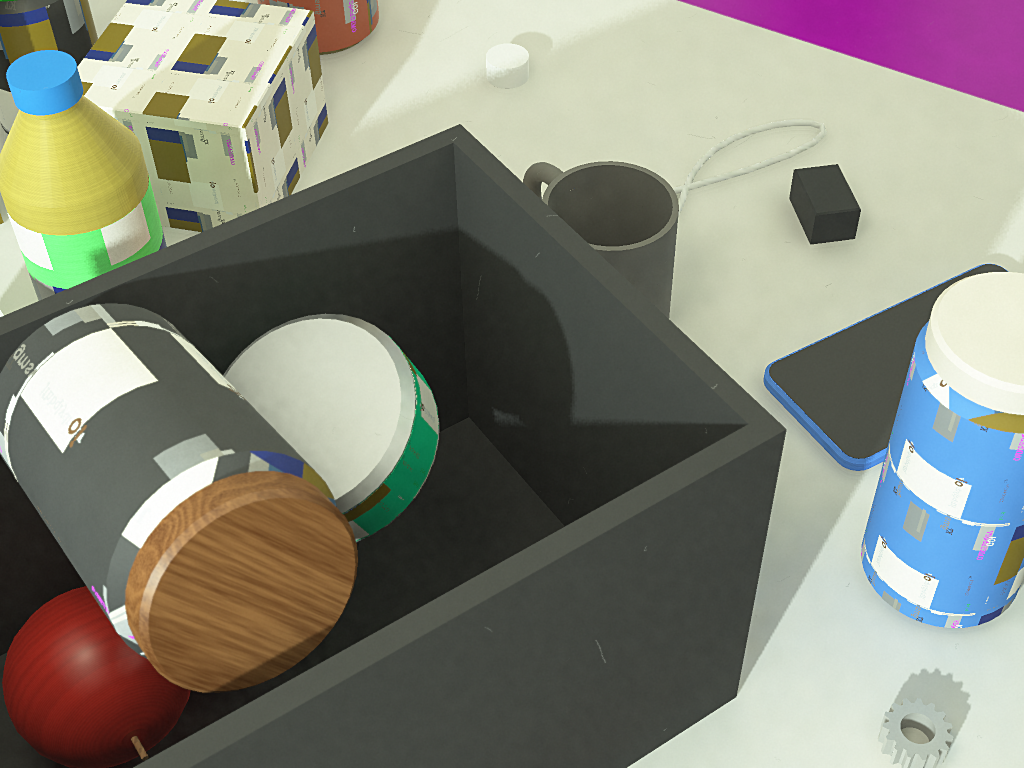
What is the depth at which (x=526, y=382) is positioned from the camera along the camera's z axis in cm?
63.1

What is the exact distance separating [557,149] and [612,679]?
0.409 meters

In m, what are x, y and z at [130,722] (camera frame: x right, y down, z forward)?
(-0.143, 0.127, 0.550)

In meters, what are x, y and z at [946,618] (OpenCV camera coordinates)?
(0.183, 0.099, 0.617)

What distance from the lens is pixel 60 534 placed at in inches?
18.22

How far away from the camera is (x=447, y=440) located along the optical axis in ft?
2.300

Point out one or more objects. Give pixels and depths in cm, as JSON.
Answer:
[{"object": "bottle", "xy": [72, 179], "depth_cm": 64.8}, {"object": "can", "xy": [345, 411], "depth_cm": 53.4}]

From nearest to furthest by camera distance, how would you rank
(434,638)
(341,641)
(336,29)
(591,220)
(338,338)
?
1. (434,638)
2. (338,338)
3. (341,641)
4. (591,220)
5. (336,29)

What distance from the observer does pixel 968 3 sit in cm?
254.3

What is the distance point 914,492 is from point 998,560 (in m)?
0.047

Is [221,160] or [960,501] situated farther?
[221,160]

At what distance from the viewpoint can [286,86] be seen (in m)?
0.794

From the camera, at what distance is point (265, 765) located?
42.5 cm

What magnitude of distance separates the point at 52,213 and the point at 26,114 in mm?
44

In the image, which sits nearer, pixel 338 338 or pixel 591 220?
pixel 338 338

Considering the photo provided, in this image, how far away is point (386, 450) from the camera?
1.716 ft

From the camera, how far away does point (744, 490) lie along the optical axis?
1.617 feet

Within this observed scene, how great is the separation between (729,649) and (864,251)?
30.0cm
